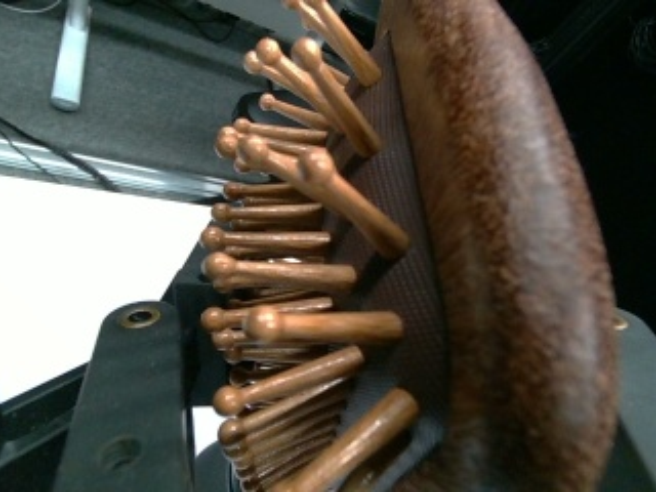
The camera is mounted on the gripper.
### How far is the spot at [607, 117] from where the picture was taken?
1137 millimeters.

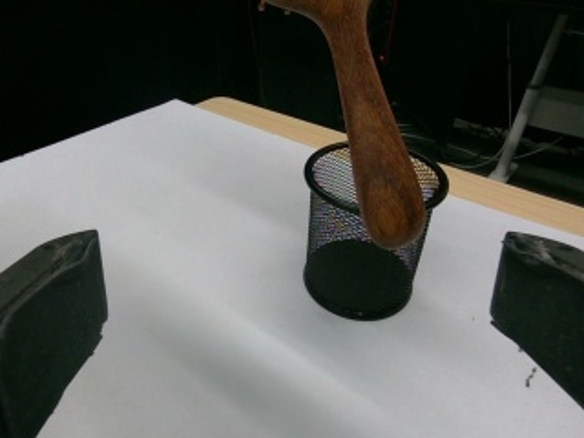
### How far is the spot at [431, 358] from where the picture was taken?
260 millimeters.

